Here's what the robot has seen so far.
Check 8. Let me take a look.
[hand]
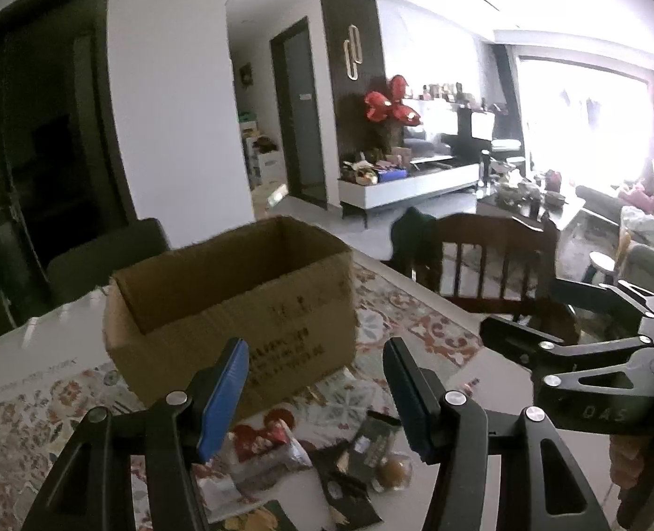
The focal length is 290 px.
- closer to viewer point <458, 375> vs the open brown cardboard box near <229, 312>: open brown cardboard box near <229, 312>
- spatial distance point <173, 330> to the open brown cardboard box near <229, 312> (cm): 4.6
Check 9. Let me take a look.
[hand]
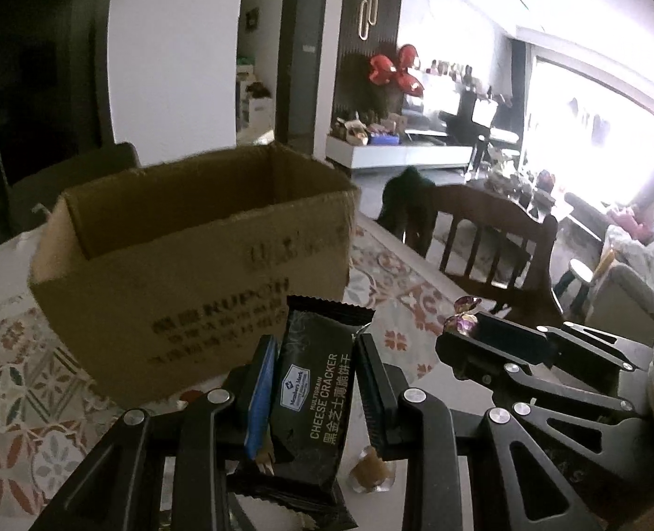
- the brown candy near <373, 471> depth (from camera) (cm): 16.9
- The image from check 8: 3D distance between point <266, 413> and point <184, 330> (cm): 14.8
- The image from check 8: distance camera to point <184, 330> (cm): 18.9
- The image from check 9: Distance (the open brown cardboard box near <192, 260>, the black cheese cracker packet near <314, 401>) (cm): 10.1
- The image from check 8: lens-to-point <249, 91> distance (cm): 354.4
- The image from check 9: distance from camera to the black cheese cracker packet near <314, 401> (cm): 10.0
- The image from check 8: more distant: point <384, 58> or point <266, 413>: point <384, 58>
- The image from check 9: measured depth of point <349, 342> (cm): 12.1
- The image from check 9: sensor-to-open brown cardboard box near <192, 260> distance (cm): 14.8
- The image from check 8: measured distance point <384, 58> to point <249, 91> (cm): 217.2
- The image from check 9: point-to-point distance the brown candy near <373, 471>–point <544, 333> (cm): 15.0
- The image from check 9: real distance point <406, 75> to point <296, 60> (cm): 128.7
